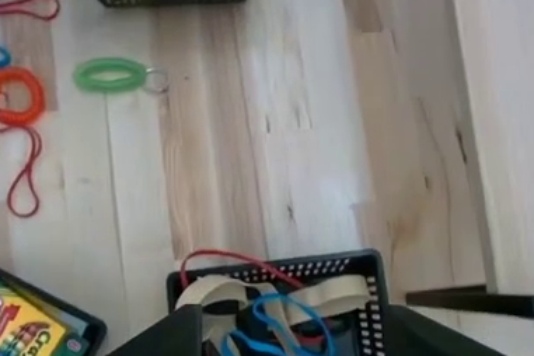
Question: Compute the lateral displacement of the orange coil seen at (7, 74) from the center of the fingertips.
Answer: 22.6 cm to the left

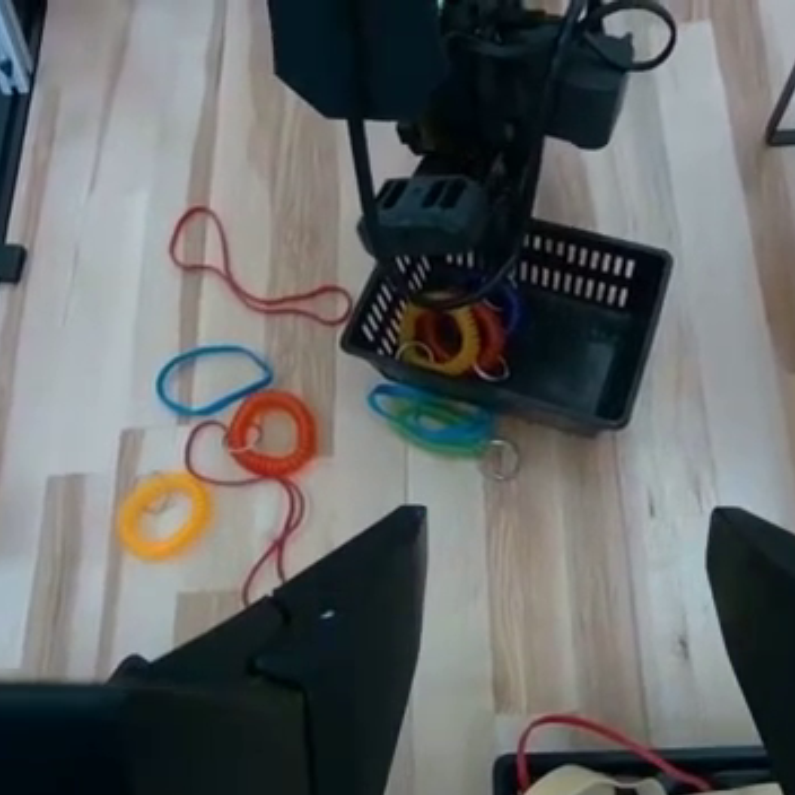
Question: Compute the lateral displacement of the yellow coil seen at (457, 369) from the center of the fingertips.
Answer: 3.6 cm to the left

